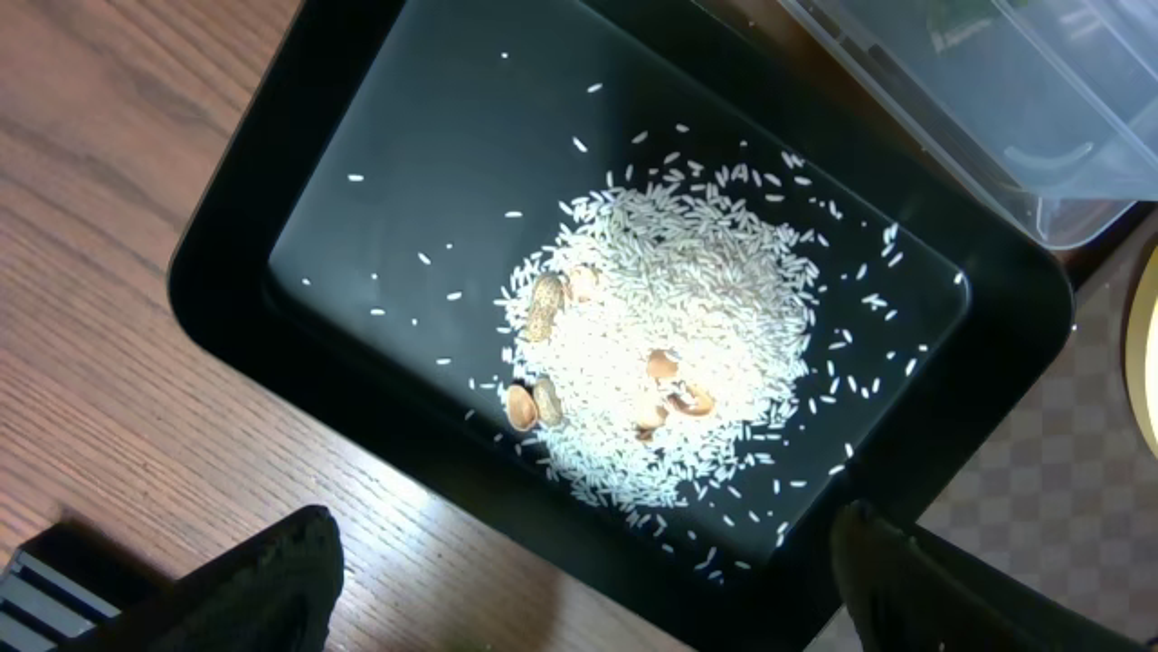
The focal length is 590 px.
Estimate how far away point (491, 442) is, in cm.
25.2
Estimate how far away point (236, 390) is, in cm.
25.5
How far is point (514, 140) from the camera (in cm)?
22.7
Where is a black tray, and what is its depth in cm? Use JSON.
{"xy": [473, 107], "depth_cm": 22.5}
